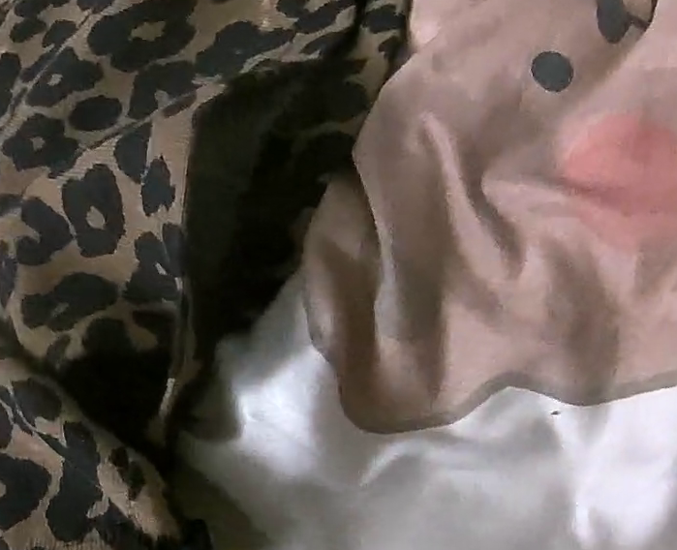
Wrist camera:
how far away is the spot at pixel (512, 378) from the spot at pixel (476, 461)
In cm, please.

2.1

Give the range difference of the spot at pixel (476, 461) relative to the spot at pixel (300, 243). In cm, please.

-2.7

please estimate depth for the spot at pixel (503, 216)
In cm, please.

17.3

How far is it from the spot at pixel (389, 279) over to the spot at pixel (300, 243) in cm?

2.7

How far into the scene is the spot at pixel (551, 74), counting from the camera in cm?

17.7

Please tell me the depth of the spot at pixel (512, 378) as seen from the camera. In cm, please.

16.2

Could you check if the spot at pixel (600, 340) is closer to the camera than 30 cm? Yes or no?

yes

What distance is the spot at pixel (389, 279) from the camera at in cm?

17.4

